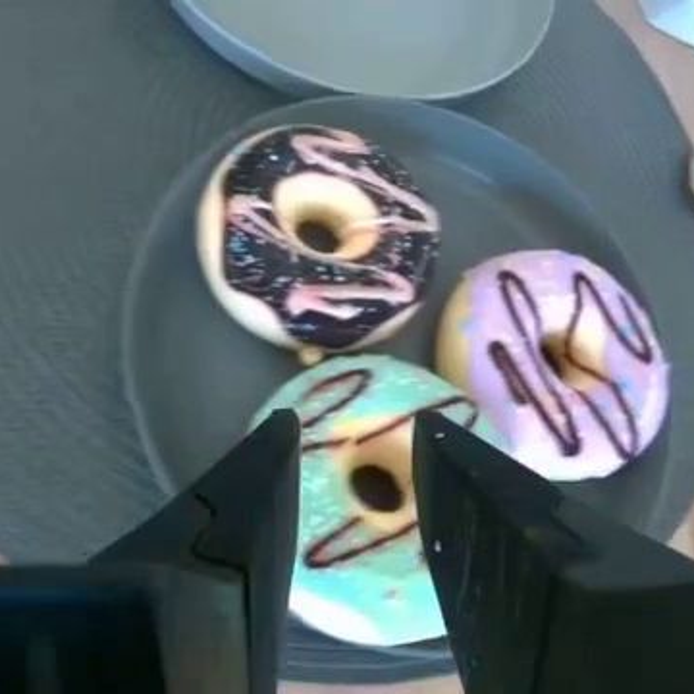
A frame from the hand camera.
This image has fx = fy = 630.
how far do I still have to push forward to be even with the green donut at (365, 506)
(in inches) A rough figure will do. Answer in JSON.
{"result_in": 2}
Could you tell me the side and height adjustment to line the gripper up with the green donut at (365, 506)? (in inches) A rough figure will do. Answer in JSON. Count left and down as positive.
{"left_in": 0, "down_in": 2}
